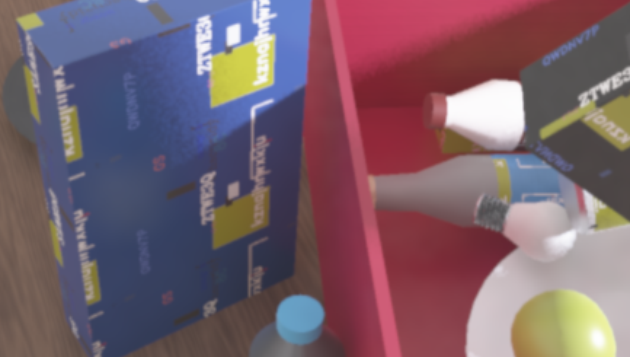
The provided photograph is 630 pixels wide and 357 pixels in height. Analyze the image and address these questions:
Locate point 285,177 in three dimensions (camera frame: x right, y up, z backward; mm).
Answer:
(-22, 1, -841)

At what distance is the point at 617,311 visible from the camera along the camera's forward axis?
847 millimetres

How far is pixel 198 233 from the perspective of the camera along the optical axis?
2.701 ft

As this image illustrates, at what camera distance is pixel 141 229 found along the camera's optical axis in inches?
30.81

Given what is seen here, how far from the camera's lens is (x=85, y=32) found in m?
0.67

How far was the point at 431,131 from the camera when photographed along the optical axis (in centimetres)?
107.0

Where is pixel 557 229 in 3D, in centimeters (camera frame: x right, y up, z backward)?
(18.1, -3.8, -82.1)

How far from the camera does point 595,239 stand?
87.1 cm

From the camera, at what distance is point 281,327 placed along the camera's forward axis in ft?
2.33

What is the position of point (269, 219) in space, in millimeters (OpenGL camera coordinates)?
(-36, -32, -864)

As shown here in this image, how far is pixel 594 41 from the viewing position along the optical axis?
60.2 cm

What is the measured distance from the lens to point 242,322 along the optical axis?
0.90 meters
